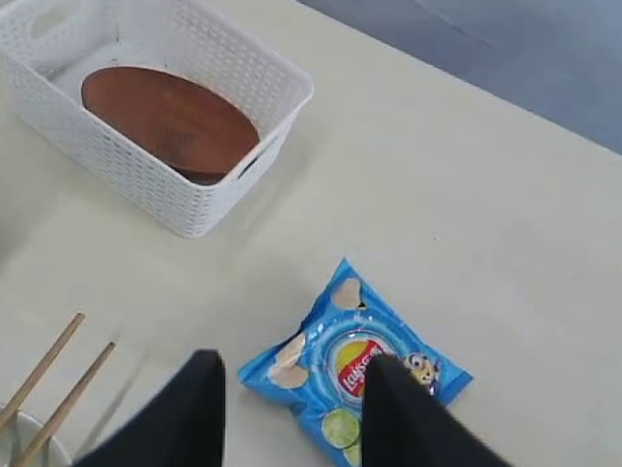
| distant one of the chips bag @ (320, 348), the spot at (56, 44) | The spot at (56, 44). |
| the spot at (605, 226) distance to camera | 638 millimeters. |
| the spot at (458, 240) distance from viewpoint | 588 millimeters. |
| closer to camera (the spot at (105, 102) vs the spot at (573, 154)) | The spot at (105, 102). |
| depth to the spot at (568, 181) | 657 millimeters. |
